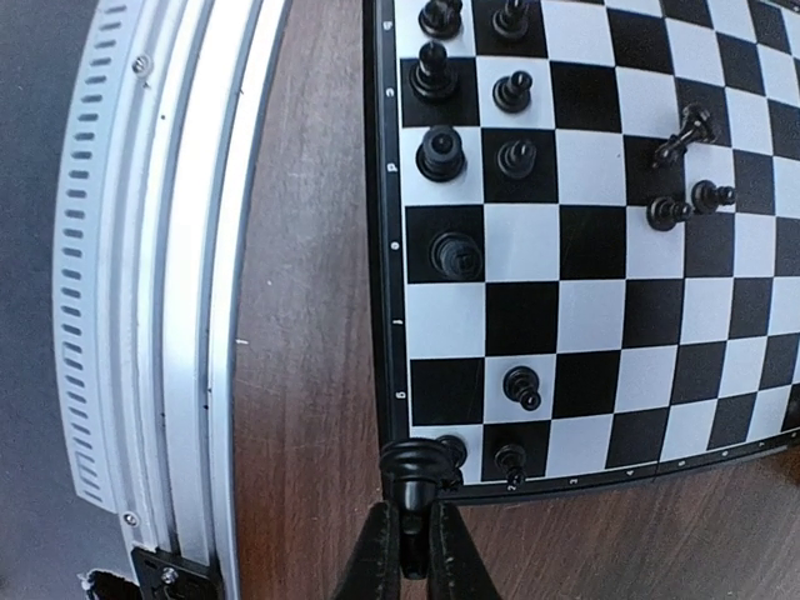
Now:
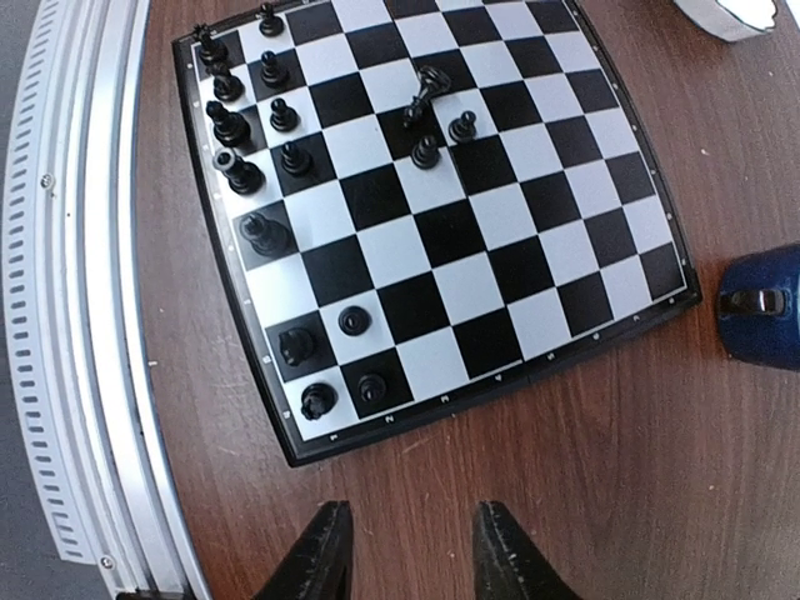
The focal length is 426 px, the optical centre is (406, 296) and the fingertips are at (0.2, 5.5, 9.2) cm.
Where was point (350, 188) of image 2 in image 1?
[569, 221]
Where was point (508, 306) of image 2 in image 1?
[671, 407]
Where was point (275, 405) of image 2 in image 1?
[392, 444]
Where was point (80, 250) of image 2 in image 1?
[170, 169]
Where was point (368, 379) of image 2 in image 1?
[511, 451]
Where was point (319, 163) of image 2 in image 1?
[542, 173]
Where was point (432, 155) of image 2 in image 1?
[671, 217]
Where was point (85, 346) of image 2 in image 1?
[154, 291]
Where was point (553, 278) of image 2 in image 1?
[719, 389]
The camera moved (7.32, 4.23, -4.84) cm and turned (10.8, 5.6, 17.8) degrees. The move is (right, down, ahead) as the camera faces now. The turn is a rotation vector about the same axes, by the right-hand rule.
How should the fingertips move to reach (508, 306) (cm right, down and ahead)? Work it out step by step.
In image 1: (671, 407)
Lens distortion: too large to triangulate
Depth by eye ≈ 22.8 cm
Right of the camera ≈ 5.6 cm
Down from the camera ≈ 0.6 cm
Offset = (right, down, depth) - fingertips = (5.6, 0.6, 22.8) - (0.2, 5.5, 9.2) = (5.4, -4.9, 13.6) cm
Is that point where the fingertips would close? no
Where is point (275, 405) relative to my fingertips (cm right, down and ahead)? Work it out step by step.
In image 1: (392, 444)
Lens distortion: small
With the camera's turn undone = (392, 444) rotated by (-10.8, -5.6, -17.8) degrees = (411, 544)
Shift in y = 544 - 405 = 139 px
Pixels from centre = 544 - 296 = 248 px
Depth = (focal length * move down - pixels from centre * move ahead) / shift = (426 * 4.23 - 248 * (-4.84)) / 139 = (1801.98 - (-1200.32)) / 139 = 3002.3 / 139 = 21.6 cm
Right of the camera ≈ -7.0 cm
Down from the camera ≈ 5.9 cm
Offset = (right, down, depth) - fingertips = (-7.0, 5.9, 21.6) - (0.2, 5.5, 9.2) = (-7.2, 0.4, 12.4) cm
Is that point where the fingertips would close? no
